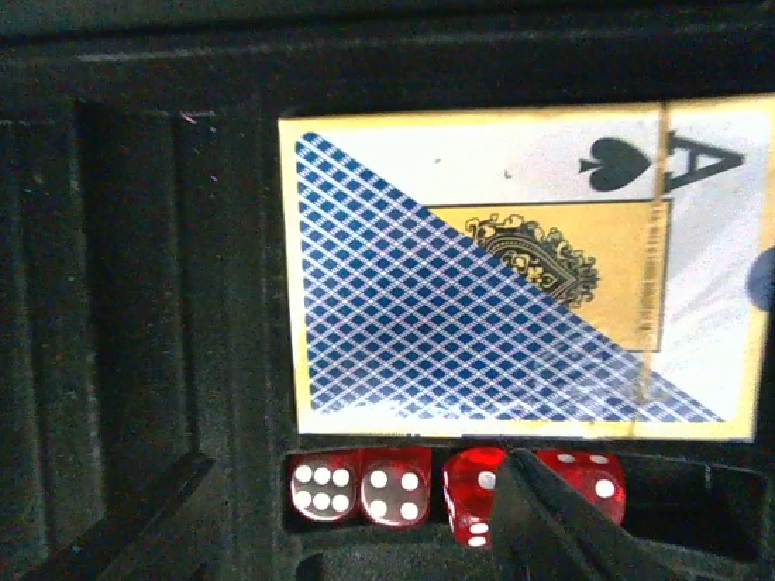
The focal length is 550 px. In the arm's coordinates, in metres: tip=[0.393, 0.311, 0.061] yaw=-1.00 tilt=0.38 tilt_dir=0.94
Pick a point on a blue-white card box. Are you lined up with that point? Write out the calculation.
Blue-white card box: pixel (517, 270)
Where the gripper would land: (372, 433)
Error right in the picture ≈ 0.029 m
Error up in the picture ≈ 0.035 m
Picture right, in the arm's axes = (cos(yaw), sin(yaw)) = (cos(-1.00), sin(-1.00)) = (0.540, -0.841)
Picture up, in the arm's axes = (-sin(yaw), cos(yaw)) = (0.841, 0.540)
Move = error right · picture right + error up · picture up = 0.029 · (0.540, -0.841) + 0.035 · (0.841, 0.540) = (0.045, -0.005) m
Target = tip + move = (0.393, 0.311) + (0.045, -0.005) = (0.438, 0.306) m
Distance to move = √(0.045² + (-0.005)²) = 0.045 m
Lined up (within 0.02 m)? 0.045 ≥ 0.02, so no
